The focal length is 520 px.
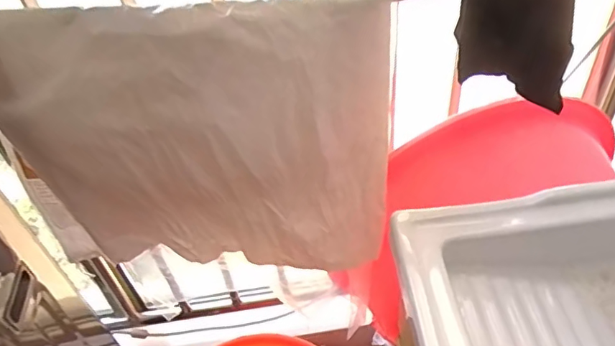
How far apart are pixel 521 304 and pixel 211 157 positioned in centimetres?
40.9

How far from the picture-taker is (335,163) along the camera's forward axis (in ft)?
2.21

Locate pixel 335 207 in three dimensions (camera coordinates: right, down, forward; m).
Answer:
(0.039, 0.047, 0.706)

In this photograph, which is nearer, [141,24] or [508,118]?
[141,24]

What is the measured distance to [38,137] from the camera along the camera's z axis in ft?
2.17

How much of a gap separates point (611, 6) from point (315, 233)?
577mm

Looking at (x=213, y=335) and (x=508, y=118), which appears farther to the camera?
(x=213, y=335)

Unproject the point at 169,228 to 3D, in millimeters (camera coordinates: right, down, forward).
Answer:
(-183, 75, 722)

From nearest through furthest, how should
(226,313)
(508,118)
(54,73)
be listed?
(54,73) → (508,118) → (226,313)

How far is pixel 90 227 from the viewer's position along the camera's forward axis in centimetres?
79.1

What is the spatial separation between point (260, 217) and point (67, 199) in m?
0.27

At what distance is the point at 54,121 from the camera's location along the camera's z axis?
0.61 m

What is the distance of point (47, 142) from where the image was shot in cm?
64.9

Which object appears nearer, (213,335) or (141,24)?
(141,24)

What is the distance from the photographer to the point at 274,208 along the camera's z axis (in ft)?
2.27

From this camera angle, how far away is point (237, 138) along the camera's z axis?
623 mm

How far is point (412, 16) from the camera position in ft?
2.42

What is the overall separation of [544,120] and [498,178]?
0.379 ft

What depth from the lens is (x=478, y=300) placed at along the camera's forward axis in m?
0.58

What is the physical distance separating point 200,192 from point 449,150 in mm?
388

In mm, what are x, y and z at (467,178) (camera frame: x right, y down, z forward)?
(260, 9, 828)

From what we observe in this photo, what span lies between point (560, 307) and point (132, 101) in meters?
0.56

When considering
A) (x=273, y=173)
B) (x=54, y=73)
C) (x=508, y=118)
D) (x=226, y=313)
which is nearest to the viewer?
(x=54, y=73)
